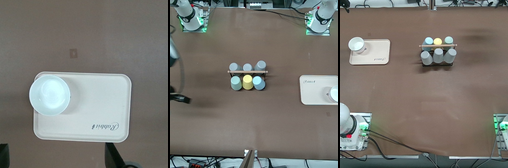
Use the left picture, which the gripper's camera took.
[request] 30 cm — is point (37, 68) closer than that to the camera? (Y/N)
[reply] N
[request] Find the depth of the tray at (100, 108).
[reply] 52.8 cm
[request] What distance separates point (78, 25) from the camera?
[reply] 50.8 cm
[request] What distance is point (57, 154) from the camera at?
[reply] 53.1 cm
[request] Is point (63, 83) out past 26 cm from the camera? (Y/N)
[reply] Y
